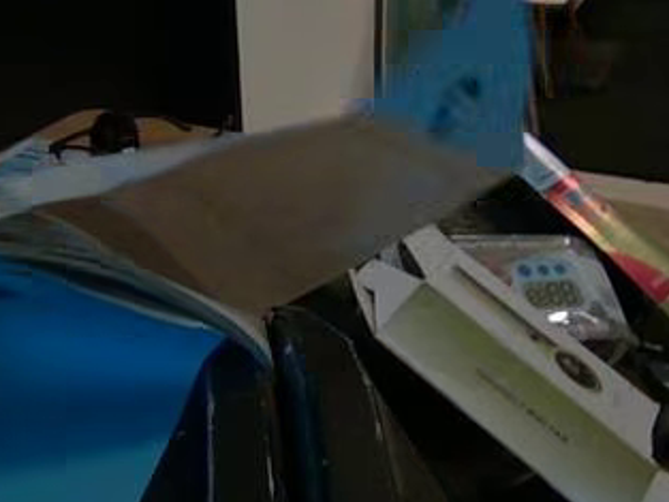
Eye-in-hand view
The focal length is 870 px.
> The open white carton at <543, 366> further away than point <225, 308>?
yes
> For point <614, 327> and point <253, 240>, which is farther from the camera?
point <614, 327>
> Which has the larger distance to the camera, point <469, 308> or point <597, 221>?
point <597, 221>
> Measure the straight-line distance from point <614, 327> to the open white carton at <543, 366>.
about 6.5 cm
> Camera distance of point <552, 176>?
about 49.2 cm
